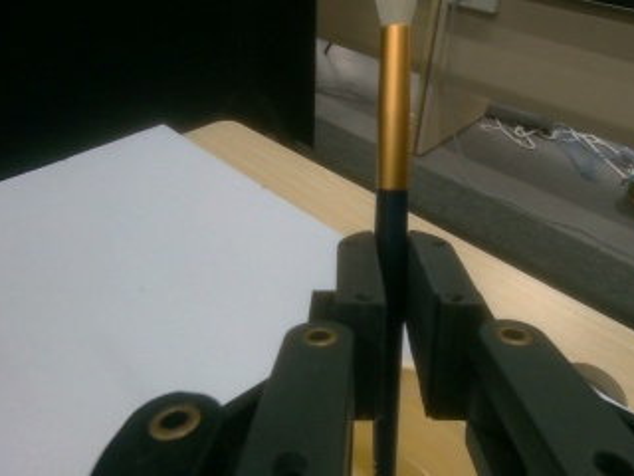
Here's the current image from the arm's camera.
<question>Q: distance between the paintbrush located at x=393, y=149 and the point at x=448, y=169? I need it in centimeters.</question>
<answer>The distance from the paintbrush located at x=393, y=149 to the point at x=448, y=169 is 173.4 cm.</answer>
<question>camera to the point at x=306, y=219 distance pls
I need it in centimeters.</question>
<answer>The estimated depth of the point at x=306, y=219 from the camera is 42.3 cm.</answer>
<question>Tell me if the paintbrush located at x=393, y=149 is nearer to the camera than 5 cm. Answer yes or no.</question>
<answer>no</answer>
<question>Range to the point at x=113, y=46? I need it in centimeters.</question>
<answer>Relative to the camera, the point at x=113, y=46 sits at a depth of 96.9 cm.</answer>
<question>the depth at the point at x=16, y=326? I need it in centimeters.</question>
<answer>The point at x=16, y=326 appears at a camera distance of 32.7 cm.</answer>
